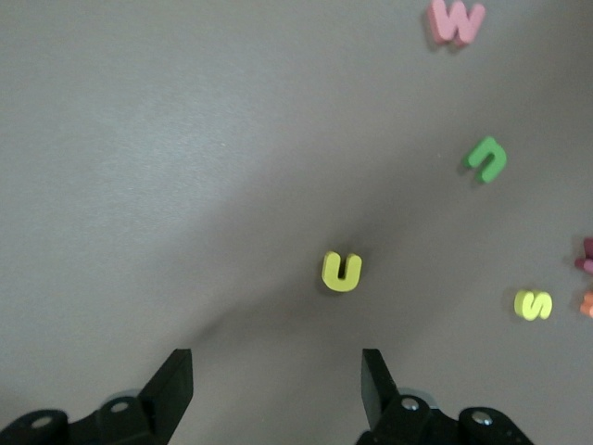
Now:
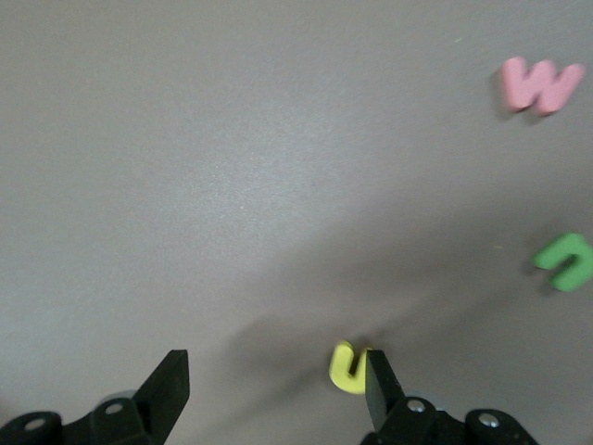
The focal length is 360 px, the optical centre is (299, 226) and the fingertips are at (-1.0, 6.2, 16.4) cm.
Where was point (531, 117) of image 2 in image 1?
[453, 48]
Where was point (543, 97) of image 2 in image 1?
[460, 32]
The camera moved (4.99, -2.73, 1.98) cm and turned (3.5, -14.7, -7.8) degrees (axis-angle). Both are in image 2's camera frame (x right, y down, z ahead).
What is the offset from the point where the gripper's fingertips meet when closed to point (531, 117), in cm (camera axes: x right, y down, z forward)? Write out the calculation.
In image 1: (453, 48)
Lens distortion: small
Corrected for the turn = (453, 48) rotated by (-3.5, 14.7, 7.8) degrees = (598, 79)
Shift in x = 598 - 531 = 67 px
Pixels from centre = 598 - 299 = 299 px
Depth = (focal length · move right - pixels from centre · move ahead) / shift = (360 · 4.99 - 299 · 1.98) / 67 = (1796.4 - 592.02) / 67 = 1204.38 / 67 = 18.0 cm
Right of the camera ≈ 11.7 cm
Down from the camera ≈ -5.6 cm
From the fingertips = (right, down, depth) - fingertips = (11.7, -5.6, 18.0) - (-1.0, 6.2, 16.4) = (12.7, -11.8, 1.6) cm
Between the fingers? no
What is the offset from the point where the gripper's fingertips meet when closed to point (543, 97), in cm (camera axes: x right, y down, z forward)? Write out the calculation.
In image 1: (460, 32)
Lens distortion: small
Corrected for the turn = (460, 32) rotated by (-3.5, 14.7, 7.8) degrees = (610, 62)
Shift in x = 610 - 543 = 67 px
Pixels from centre = 610 - 299 = 311 px
Depth = (focal length · move right - pixels from centre · move ahead) / shift = (360 · 4.99 - 311 · 1.98) / 67 = (1796.4 - 615.78) / 67 = 1180.62 / 67 = 17.6 cm
Right of the camera ≈ 12.1 cm
Down from the camera ≈ -6.4 cm
From the fingertips = (right, down, depth) - fingertips = (12.1, -6.4, 17.6) - (-1.0, 6.2, 16.4) = (13.1, -12.6, 1.2) cm
Between the fingers? no
